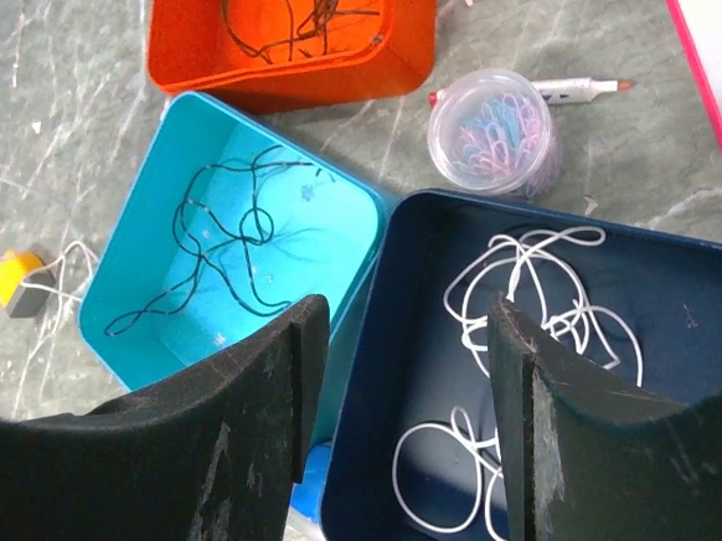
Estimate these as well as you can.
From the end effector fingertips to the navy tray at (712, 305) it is 172 millimetres.
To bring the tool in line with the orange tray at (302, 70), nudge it left.
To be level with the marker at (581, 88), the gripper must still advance 160 millimetres.
